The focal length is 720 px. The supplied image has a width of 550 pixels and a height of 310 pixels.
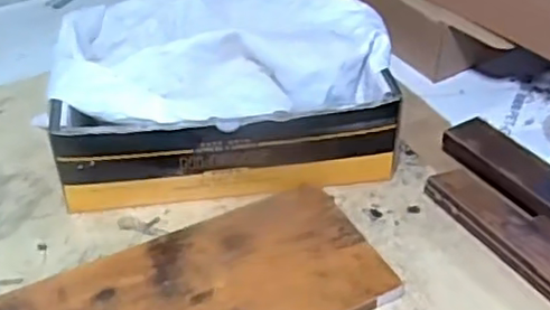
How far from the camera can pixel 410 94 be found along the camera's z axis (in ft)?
2.714

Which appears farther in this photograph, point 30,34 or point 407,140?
point 30,34

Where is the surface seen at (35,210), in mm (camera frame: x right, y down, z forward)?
(-225, 53, 662)

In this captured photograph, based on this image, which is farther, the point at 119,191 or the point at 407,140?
the point at 407,140

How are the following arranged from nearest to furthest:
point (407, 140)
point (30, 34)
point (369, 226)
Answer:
point (369, 226)
point (407, 140)
point (30, 34)

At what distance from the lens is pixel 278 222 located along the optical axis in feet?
2.066

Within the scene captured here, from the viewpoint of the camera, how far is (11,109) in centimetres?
77.8

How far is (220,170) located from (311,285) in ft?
0.437

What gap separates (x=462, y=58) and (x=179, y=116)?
1.290 feet

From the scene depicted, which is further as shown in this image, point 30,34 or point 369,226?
point 30,34

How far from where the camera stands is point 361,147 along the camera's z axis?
0.659 m

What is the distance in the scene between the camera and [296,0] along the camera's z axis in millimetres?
716

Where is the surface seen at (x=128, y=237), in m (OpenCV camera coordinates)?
(-0.130, 0.073, 0.632)

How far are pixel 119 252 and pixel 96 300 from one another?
0.050 m

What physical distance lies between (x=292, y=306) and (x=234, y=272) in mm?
56

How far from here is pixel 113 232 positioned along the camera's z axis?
637 millimetres

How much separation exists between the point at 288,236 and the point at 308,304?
6.9 cm

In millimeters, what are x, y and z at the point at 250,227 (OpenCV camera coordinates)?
(-22, 62, 627)

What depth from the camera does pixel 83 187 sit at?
64.1 centimetres

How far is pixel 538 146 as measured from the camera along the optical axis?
75.2 centimetres

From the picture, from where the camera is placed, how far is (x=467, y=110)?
80.6 cm

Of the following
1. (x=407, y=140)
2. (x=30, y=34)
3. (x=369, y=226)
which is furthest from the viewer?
(x=30, y=34)

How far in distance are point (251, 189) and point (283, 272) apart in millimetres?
97
